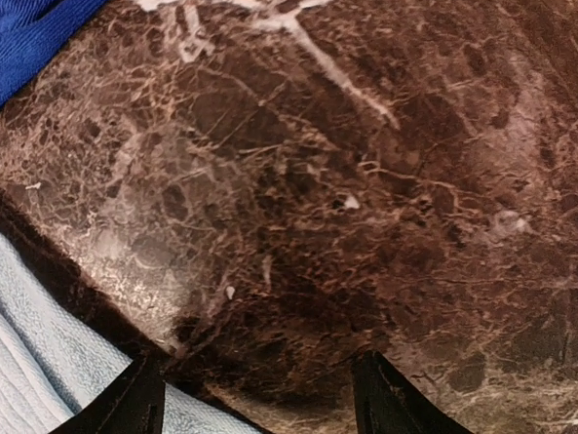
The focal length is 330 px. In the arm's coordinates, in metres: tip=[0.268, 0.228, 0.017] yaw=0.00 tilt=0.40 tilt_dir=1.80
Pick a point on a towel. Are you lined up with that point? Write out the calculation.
Towel: pixel (17, 12)
Spot straight below the gripper: (261, 360)
Offset right in the image ~ -0.082 m
Offset up in the image ~ 0.118 m
Image right, in the arm's axes = (cos(yaw), sin(yaw)) = (cos(0.00), sin(0.00)) = (1.000, 0.000)
Image up, in the arm's axes = (-sin(yaw), cos(yaw)) = (0.000, 1.000)
Move = offset right * image right + offset up * image up = -0.082 * (1.000, 0.000) + 0.118 * (0.000, 1.000) = (-0.082, 0.118) m
New position = tip + move = (0.268, 0.228) + (-0.082, 0.118) = (0.186, 0.346) m
Length of the move = sqrt((-0.082)**2 + 0.118**2) = 0.144 m
Lined up (within 0.02 m)? 0.144 >= 0.02, so no
